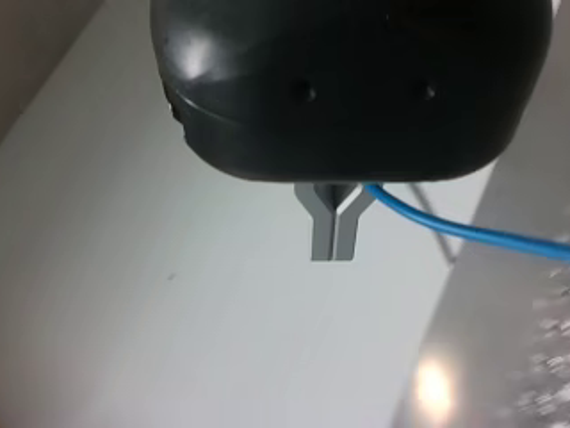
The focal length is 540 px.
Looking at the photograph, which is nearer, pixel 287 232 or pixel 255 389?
pixel 255 389

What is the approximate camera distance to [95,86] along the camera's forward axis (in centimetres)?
206.2

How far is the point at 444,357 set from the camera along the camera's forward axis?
0.932 feet

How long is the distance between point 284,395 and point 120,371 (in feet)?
1.478

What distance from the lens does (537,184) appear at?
31.4 centimetres

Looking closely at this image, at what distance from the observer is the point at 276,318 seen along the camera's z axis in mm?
1167

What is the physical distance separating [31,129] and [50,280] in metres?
0.801

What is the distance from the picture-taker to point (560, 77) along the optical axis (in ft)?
1.135

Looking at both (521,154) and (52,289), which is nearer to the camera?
(521,154)

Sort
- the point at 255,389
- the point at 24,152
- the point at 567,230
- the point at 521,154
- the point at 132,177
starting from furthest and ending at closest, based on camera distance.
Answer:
the point at 24,152 → the point at 132,177 → the point at 255,389 → the point at 521,154 → the point at 567,230

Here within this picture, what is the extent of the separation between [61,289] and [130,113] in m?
0.649

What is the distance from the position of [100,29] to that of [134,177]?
3.108ft

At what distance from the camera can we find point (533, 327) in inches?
10.75

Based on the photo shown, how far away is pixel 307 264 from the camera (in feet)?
3.949

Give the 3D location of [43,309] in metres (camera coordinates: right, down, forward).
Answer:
(-0.679, 0.269, 1.528)

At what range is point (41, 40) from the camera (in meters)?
2.215

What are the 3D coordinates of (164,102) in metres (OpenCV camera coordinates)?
(-0.395, -0.366, 1.799)
